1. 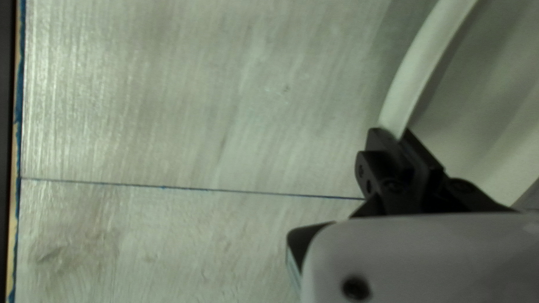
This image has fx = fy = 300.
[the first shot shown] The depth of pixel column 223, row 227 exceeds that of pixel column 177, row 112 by 56 mm.
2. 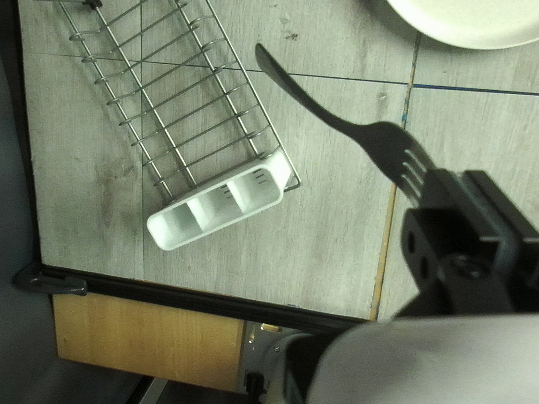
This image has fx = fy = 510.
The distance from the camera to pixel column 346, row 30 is 545 mm.
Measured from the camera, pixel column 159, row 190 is 646 mm away.
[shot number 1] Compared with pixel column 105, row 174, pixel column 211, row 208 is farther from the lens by 46 mm.
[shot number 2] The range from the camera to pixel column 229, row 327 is 696 mm.
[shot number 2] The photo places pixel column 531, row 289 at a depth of 118 mm.
